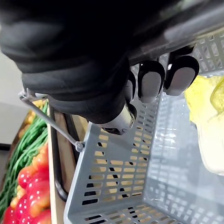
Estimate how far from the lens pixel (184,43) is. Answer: roughly 6.3 cm
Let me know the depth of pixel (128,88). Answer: roughly 10.4 cm
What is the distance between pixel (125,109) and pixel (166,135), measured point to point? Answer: roughly 25.6 cm
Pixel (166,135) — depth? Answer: roughly 31.9 cm
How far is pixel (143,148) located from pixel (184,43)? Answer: roughly 28.0 cm
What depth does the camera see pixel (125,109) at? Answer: roughly 9.9 cm
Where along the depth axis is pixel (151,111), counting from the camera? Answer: roughly 32.9 cm
